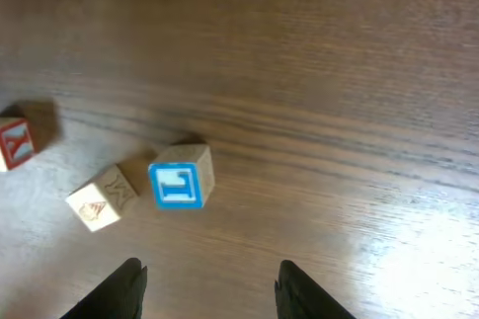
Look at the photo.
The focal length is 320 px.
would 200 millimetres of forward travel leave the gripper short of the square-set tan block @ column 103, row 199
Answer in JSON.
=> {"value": false}
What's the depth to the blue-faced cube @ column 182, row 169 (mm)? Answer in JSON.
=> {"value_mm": 182}
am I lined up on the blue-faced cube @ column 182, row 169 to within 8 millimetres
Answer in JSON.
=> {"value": false}
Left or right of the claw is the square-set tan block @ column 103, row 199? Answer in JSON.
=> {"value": "left"}
